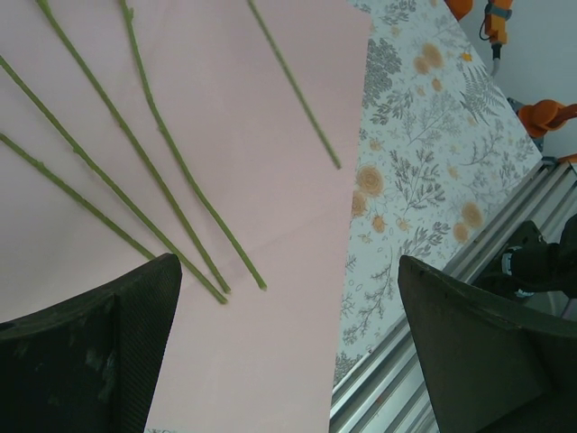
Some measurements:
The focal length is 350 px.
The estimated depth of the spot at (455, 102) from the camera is 559 mm.
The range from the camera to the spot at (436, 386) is 110 mm.
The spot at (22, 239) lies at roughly 273 mm from the camera.
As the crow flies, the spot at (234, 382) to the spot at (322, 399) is 92 mm.
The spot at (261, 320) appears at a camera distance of 338 mm.
